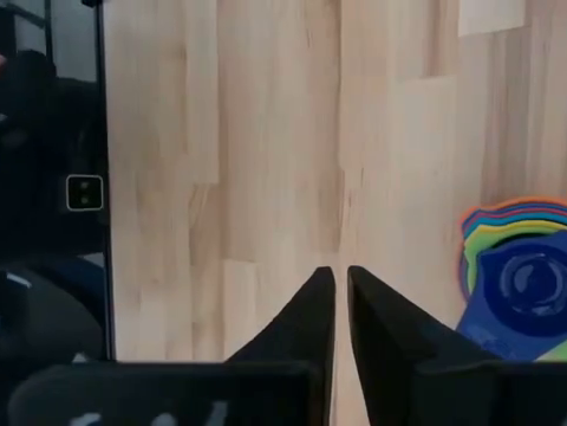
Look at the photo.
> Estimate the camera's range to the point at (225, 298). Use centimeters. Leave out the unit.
40.6
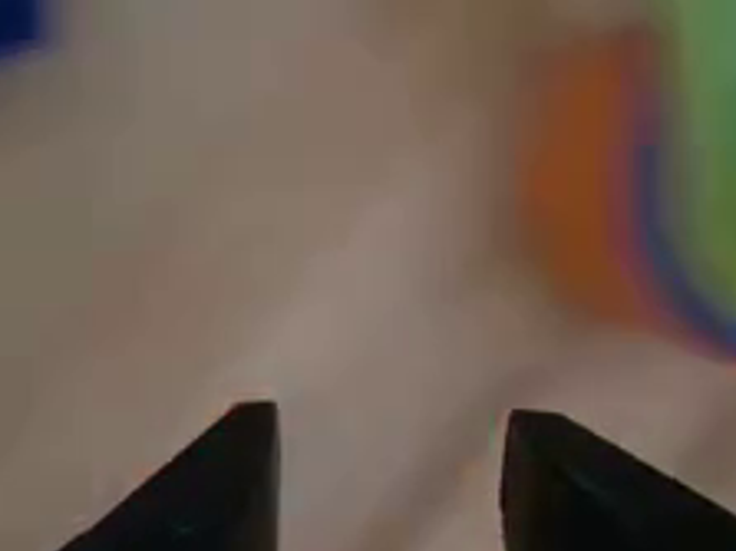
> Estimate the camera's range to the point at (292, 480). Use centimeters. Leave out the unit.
25.7
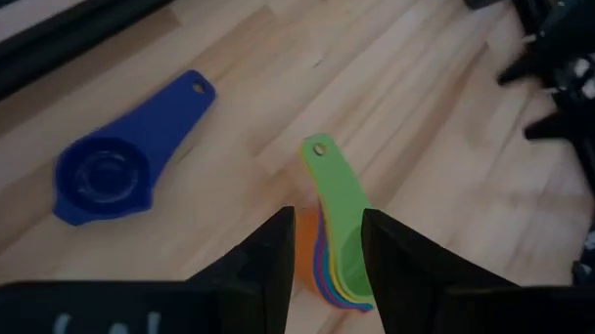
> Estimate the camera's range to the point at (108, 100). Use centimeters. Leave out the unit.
21.8
